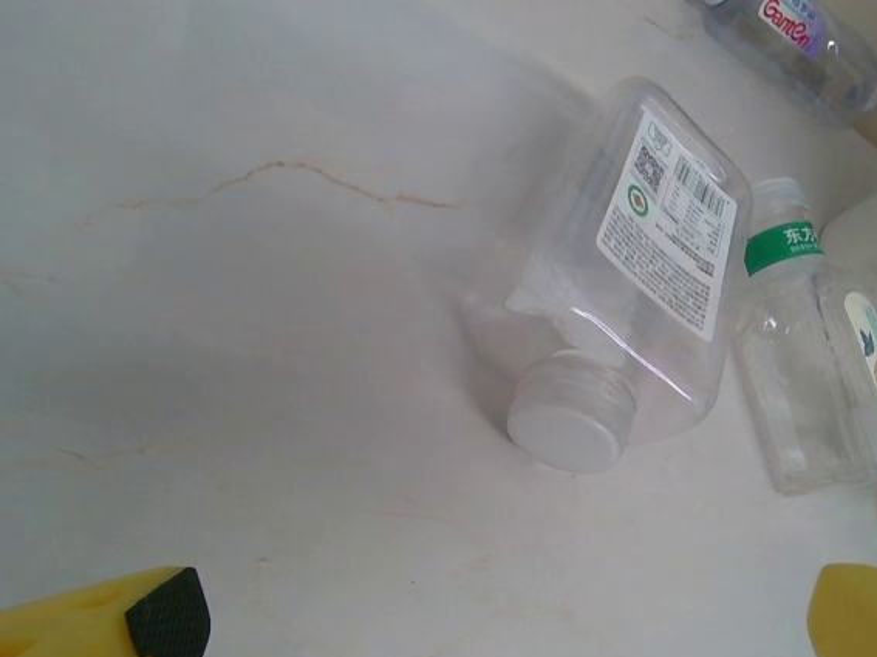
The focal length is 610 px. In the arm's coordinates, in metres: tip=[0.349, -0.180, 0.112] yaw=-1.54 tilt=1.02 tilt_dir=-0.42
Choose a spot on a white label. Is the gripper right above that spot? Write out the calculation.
White label: pixel (868, 328)
Going straight down, the gripper lands at: (304, 617)
Error right in the picture ≈ 0.233 m
Error up in the picture ≈ 0.129 m
Picture right, in the arm's axes = (cos(yaw), sin(yaw)) = (cos(-1.54), sin(-1.54)) = (0.031, -1.000)
Picture up, in the arm's axes = (-sin(yaw), cos(yaw)) = (1.000, 0.031)
Move = error right × picture right + error up × picture up = 0.233 × (0.031, -1.000) + 0.129 × (1.000, 0.031) = (0.136, -0.229) m
New position = tip + move = (0.349, -0.180) + (0.136, -0.229) = (0.485, -0.409) m
Length of the move = √(0.136² + (-0.229)²) = 0.266 m
Lined up (within 0.02 m)? 0.266 ≥ 0.02, so no
